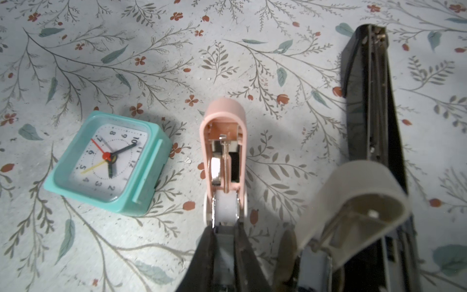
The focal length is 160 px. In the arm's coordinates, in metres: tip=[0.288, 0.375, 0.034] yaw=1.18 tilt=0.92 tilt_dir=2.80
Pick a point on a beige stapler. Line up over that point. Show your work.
Beige stapler: at (354, 202)
Going straight down, the gripper lands at: (223, 235)
Offset right in the picture ≈ 0.052 m
Offset up in the picture ≈ 0.012 m
Picture right, in the arm's axes = (cos(yaw), sin(yaw)) = (cos(1.18), sin(1.18)) = (0.381, 0.925)
Picture up, in the arm's axes = (-sin(yaw), cos(yaw)) = (-0.925, 0.381)
Move = offset right × picture right + offset up × picture up = 0.052 × (0.381, 0.925) + 0.012 × (-0.925, 0.381) = (0.009, 0.053) m
Goal = tip + move = (0.288, 0.375) + (0.009, 0.053) = (0.297, 0.428) m
Length of the move = √(0.009² + 0.053²) = 0.054 m
Lined up to begin with (within 0.02 m)? 0.054 ≥ 0.02, so no
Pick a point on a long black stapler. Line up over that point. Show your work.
Long black stapler: at (371, 101)
Going straight down, the gripper lands at: (223, 235)
Offset right in the picture ≈ 0.109 m
Offset up in the picture ≈ 0.082 m
Picture right, in the arm's axes = (cos(yaw), sin(yaw)) = (cos(1.18), sin(1.18)) = (0.381, 0.925)
Picture up, in the arm's axes = (-sin(yaw), cos(yaw)) = (-0.925, 0.381)
Move = offset right × picture right + offset up × picture up = 0.109 × (0.381, 0.925) + 0.082 × (-0.925, 0.381) = (-0.034, 0.132) m
Goal = tip + move = (0.288, 0.375) + (-0.034, 0.132) = (0.254, 0.507) m
Length of the move = √((-0.034)² + 0.132²) = 0.136 m
Lined up to begin with (within 0.02 m)? 0.136 ≥ 0.02, so no
